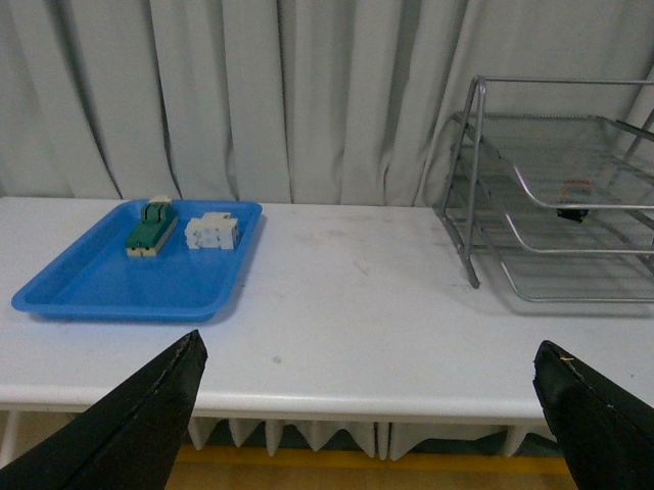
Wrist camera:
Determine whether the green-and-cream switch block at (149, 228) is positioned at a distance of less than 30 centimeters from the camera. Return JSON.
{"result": false}
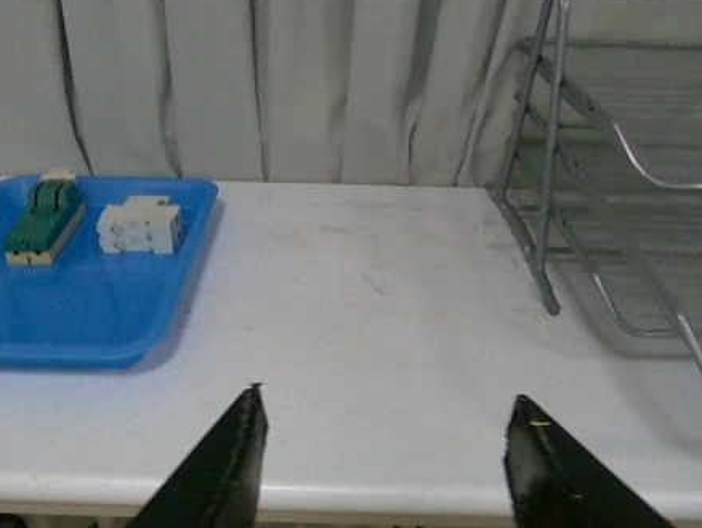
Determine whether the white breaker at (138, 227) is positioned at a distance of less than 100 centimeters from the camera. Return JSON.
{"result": true}
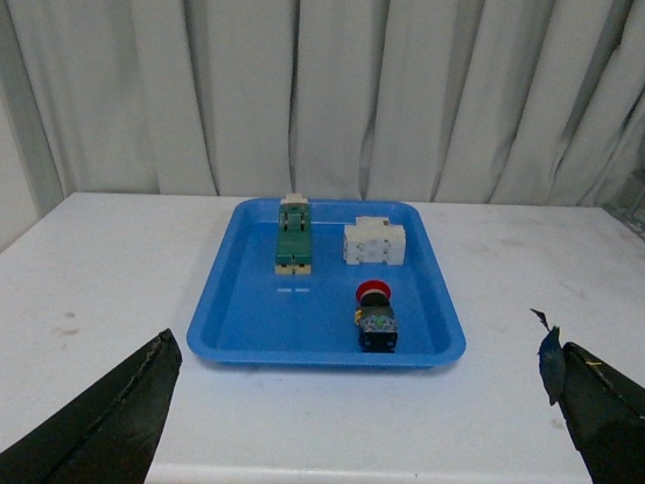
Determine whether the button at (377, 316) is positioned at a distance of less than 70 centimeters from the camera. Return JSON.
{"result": true}
